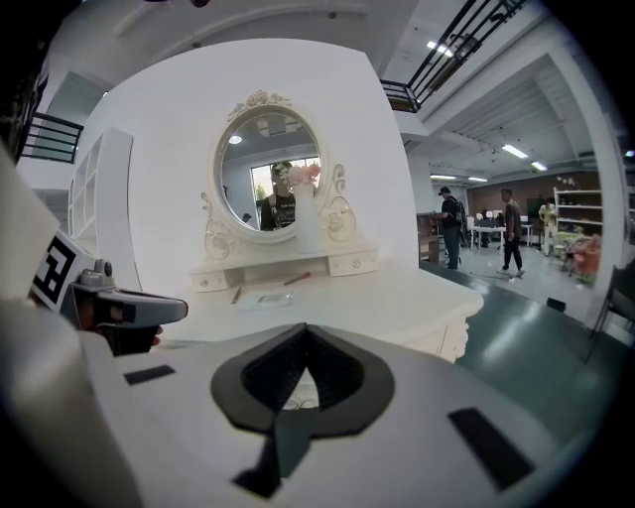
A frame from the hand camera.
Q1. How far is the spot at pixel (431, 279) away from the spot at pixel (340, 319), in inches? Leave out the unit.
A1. 11.1

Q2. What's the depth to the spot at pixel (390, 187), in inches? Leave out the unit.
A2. 22.6

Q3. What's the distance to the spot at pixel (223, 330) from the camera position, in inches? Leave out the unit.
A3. 10.2

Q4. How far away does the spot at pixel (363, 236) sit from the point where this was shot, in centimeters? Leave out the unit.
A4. 58.8

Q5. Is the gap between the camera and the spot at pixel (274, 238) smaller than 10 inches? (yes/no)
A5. No

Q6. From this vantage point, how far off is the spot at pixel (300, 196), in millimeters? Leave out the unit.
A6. 479

